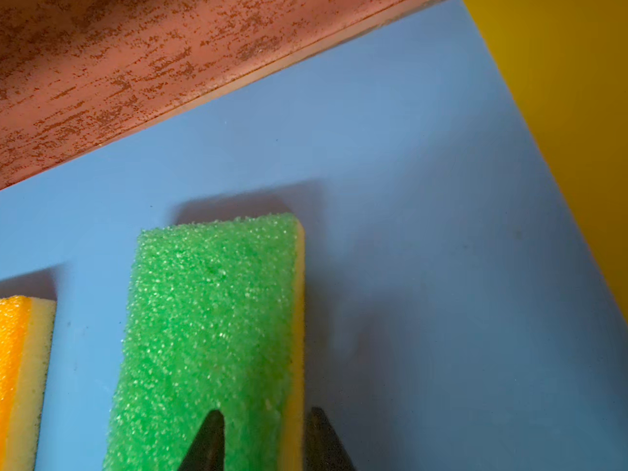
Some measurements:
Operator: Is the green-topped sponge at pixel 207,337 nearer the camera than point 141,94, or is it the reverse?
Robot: The green-topped sponge at pixel 207,337
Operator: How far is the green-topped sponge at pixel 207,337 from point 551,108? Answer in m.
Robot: ~0.133 m
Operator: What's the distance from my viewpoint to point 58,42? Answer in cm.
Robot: ~29.5 cm
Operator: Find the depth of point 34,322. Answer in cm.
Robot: ~13.8 cm
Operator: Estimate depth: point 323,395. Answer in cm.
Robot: ~11.7 cm
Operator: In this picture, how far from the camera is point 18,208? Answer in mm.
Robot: ~182 mm
